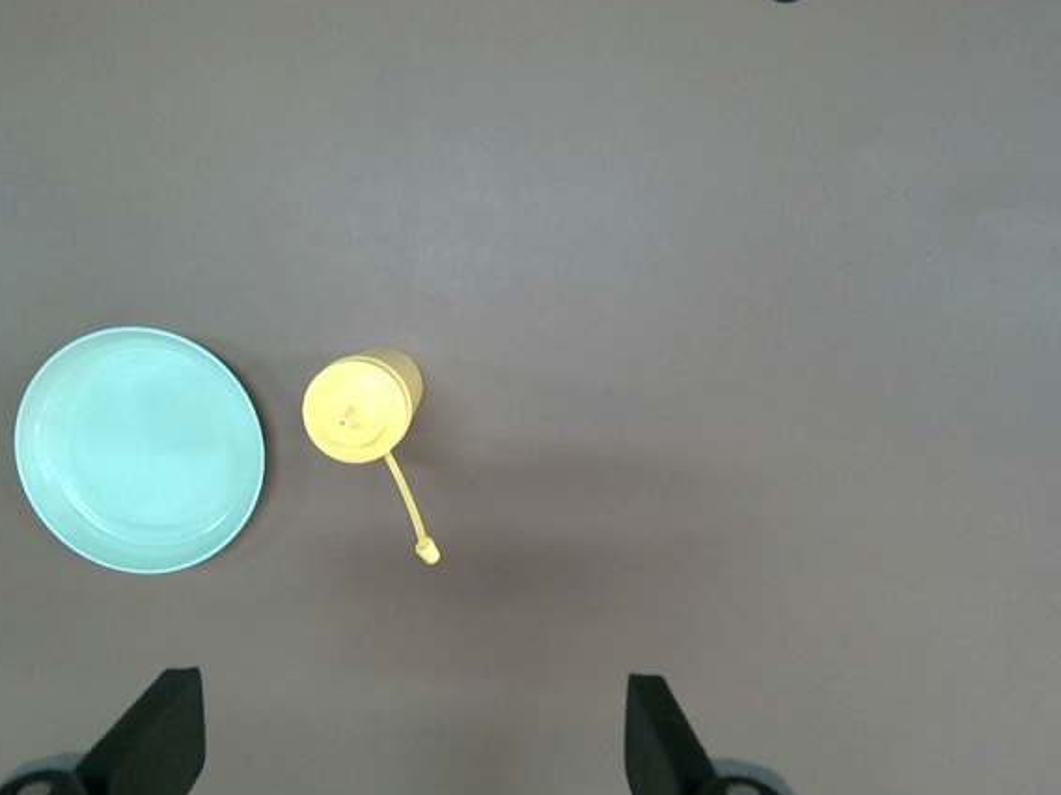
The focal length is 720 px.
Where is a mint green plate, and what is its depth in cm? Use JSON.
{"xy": [138, 430], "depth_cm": 58.3}
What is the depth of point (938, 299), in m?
0.579
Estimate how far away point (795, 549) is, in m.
0.607
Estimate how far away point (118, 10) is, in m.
0.548
